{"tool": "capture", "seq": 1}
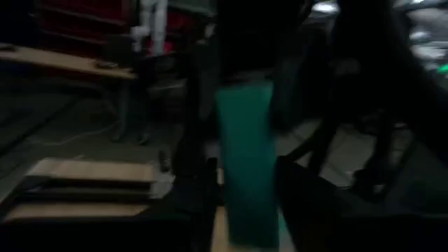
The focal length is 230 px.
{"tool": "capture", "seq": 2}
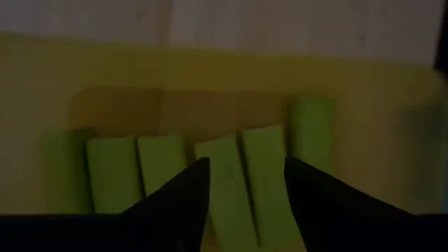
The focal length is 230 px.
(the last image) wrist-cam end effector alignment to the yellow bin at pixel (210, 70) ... Left 2.0 cm and up 4.1 cm.
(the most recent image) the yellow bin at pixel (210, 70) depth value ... 14.1 cm.
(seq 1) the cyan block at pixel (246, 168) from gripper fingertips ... 1.1 cm.
